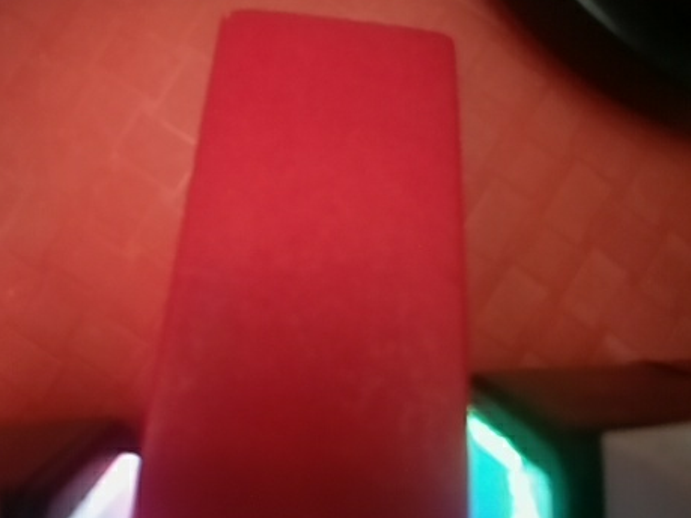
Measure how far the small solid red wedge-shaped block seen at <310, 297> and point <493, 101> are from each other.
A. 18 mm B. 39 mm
B. 39 mm
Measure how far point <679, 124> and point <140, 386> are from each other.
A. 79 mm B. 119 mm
A. 79 mm
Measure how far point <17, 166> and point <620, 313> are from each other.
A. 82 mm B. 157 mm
A. 82 mm
